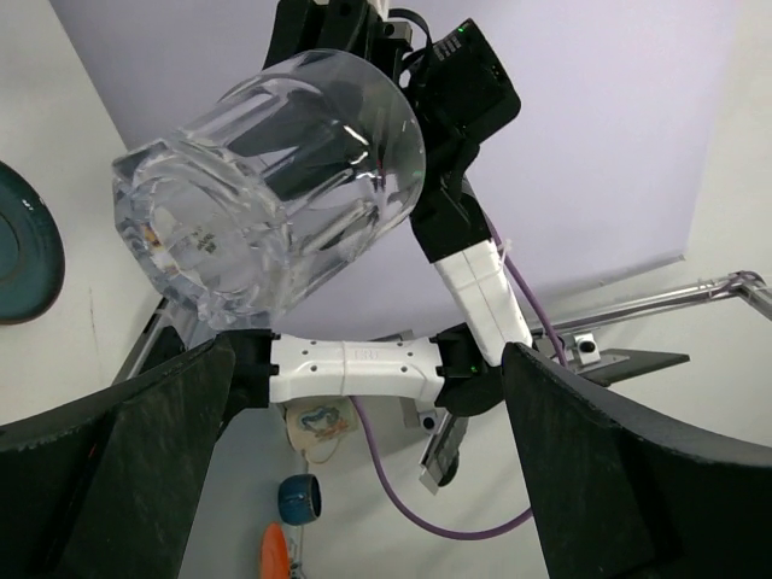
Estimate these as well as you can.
[INFO] the dark teal plate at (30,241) lateral offset from the fingertips: 0.305 metres left
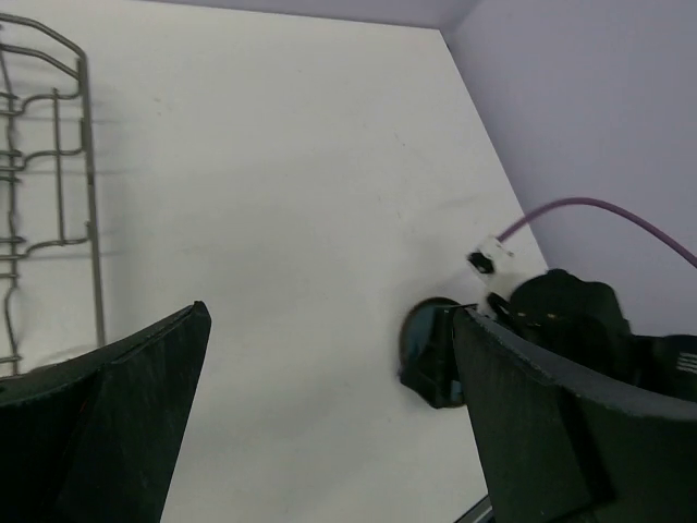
[INFO] the dish rack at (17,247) lateral offset from the fingertips: 0.283 metres left
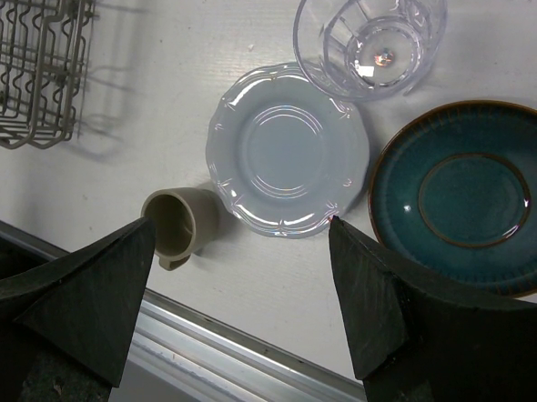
[INFO] the dark teal plate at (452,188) lateral offset from the fingertips: 0.151 metres right
